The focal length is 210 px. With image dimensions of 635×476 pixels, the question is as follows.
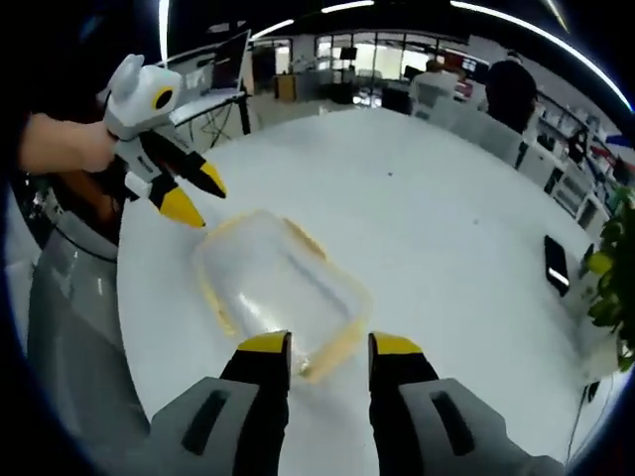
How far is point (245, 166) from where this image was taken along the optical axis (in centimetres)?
45.8

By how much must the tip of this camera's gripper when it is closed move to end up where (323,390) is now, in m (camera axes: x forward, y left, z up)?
(0.041, 0.013, -0.090)

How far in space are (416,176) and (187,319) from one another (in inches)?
19.67

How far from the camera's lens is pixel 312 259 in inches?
10.88

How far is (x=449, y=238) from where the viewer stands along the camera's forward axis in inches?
11.83

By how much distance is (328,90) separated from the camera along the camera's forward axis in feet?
13.49

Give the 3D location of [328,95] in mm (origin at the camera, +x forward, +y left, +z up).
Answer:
(4202, -67, 3527)

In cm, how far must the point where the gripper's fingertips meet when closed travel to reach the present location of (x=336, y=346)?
9.0

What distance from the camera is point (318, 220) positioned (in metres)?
0.33

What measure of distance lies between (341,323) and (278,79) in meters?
5.54

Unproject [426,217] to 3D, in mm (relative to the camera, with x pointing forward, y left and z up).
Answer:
(332, -172, 41)

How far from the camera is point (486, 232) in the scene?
309 mm

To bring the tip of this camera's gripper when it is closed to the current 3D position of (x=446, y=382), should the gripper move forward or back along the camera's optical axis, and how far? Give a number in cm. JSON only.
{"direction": "back", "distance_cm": 7.4}

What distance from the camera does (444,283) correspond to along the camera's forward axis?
0.810ft

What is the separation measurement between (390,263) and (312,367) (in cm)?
16.4

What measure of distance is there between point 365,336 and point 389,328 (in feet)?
0.09

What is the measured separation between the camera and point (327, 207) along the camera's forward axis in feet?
1.14

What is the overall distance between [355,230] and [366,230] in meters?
0.02

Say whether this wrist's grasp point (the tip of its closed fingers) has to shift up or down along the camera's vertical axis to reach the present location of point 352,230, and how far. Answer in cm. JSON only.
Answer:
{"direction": "up", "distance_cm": 7.2}

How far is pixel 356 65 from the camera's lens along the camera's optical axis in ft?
12.22

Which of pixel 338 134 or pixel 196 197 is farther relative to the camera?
pixel 338 134

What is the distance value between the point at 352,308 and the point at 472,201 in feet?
1.18

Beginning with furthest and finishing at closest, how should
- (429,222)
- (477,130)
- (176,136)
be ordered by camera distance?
1. (477,130)
2. (429,222)
3. (176,136)

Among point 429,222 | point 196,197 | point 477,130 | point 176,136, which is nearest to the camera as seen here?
point 176,136

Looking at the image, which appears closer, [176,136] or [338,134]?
[176,136]

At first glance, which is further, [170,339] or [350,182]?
[350,182]

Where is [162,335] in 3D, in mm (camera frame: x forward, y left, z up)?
(190, 212, -122)
